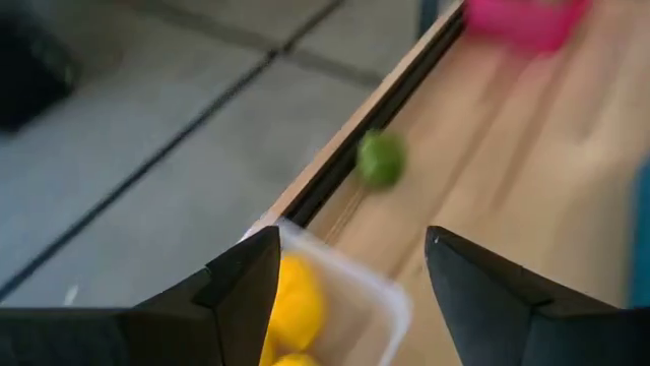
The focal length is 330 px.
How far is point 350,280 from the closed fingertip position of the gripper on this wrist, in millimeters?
118

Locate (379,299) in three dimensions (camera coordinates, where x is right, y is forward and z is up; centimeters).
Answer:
(4.2, 26.2, -9.1)

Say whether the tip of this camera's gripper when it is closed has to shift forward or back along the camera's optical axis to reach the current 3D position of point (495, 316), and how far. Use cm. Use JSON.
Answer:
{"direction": "back", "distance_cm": 3.9}

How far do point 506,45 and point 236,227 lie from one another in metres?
1.170

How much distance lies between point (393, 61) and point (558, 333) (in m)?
1.909

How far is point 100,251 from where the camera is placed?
1396 mm

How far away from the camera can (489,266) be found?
7.5cm

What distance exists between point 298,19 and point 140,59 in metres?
1.126

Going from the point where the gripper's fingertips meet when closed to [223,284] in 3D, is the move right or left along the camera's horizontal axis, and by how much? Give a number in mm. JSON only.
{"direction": "left", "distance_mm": 31}

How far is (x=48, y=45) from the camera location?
2.223 metres

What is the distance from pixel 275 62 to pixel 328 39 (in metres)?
0.365

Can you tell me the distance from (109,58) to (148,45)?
0.966 feet

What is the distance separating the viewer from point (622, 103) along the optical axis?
0.332m

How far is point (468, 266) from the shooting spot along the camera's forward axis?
3.15 inches

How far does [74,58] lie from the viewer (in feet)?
7.930

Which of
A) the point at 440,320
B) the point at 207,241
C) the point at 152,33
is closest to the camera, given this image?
the point at 440,320

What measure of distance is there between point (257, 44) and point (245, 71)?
293 mm

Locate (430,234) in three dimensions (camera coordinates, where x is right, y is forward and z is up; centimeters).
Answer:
(3.3, 10.4, -1.5)

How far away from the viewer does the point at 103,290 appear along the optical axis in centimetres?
129.2

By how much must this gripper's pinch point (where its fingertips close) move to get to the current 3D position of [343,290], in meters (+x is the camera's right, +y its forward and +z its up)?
(0.004, 0.161, -0.067)

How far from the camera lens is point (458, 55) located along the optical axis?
41.3 cm

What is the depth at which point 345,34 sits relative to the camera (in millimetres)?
2038

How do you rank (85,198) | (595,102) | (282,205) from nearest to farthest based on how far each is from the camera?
1. (282,205)
2. (595,102)
3. (85,198)

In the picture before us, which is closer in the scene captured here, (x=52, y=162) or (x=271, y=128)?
(x=271, y=128)

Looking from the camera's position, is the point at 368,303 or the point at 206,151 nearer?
the point at 368,303

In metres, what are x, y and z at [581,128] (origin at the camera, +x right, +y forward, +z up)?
(0.252, 0.322, 0.056)

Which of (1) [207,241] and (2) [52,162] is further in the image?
(2) [52,162]
